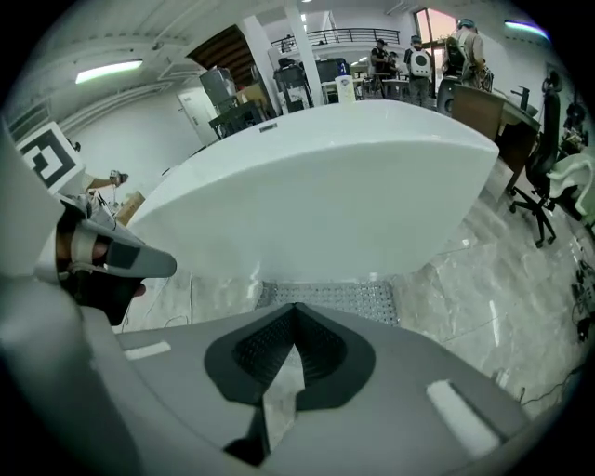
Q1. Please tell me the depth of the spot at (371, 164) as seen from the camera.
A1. about 21 cm

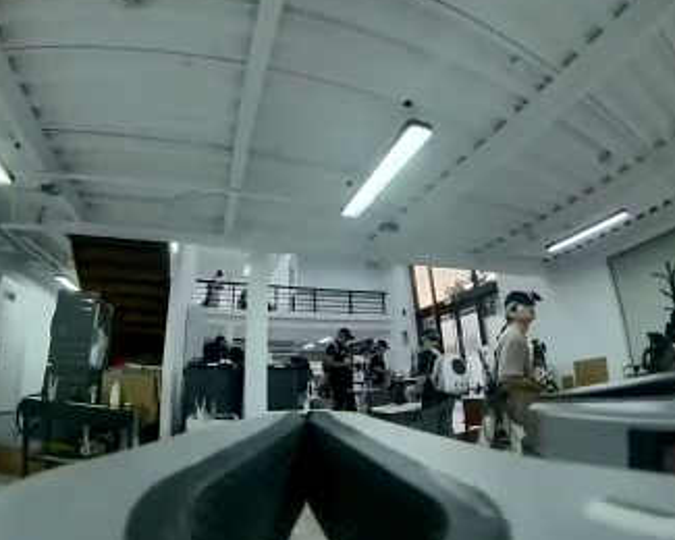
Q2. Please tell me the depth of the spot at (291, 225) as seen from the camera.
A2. about 331 cm

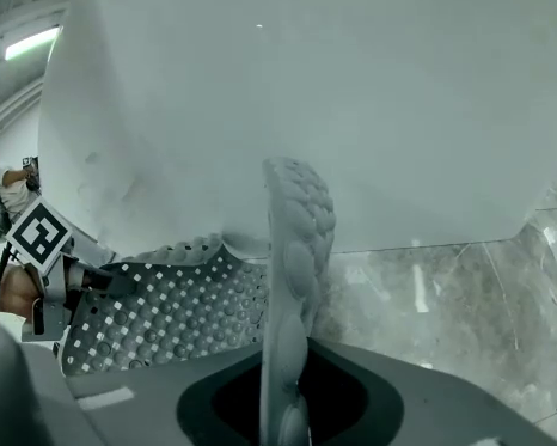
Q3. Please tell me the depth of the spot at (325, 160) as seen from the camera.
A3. about 21 cm

